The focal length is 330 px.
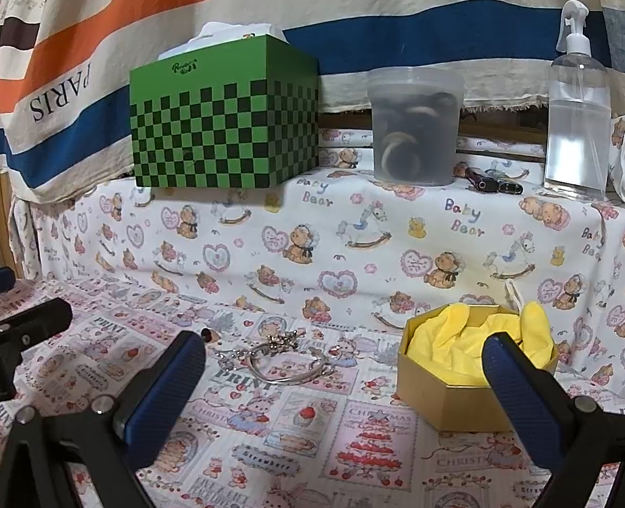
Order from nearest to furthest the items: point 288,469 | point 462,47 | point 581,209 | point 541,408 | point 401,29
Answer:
1. point 541,408
2. point 288,469
3. point 581,209
4. point 462,47
5. point 401,29

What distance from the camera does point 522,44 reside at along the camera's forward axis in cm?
23.0

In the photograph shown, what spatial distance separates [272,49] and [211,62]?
0.184 ft

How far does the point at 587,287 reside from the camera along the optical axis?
0.729ft

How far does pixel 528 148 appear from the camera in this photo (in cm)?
30.2

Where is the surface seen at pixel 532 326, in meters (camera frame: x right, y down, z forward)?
(0.165, 0.057, 0.203)

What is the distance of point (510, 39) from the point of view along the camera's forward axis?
23.0cm

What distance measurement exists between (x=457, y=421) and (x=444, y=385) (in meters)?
0.032

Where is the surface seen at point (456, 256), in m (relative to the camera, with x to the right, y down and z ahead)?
(0.122, 0.003, 0.259)

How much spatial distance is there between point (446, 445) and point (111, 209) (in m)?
0.454

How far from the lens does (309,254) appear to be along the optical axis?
30.3cm

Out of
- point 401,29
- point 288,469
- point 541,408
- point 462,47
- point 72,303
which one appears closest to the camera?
point 541,408

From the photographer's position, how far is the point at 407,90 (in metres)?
0.239

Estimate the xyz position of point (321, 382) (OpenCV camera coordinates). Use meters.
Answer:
(0.006, 0.103, 0.250)

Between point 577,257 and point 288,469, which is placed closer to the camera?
point 288,469

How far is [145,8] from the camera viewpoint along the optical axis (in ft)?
0.926

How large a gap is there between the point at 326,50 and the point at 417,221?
0.739 ft

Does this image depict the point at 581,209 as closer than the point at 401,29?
Yes

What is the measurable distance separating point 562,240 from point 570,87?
0.512 feet

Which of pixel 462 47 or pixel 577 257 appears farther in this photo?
pixel 462 47

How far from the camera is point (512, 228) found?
0.231 m

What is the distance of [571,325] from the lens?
24.2 cm

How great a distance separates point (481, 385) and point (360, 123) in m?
0.313
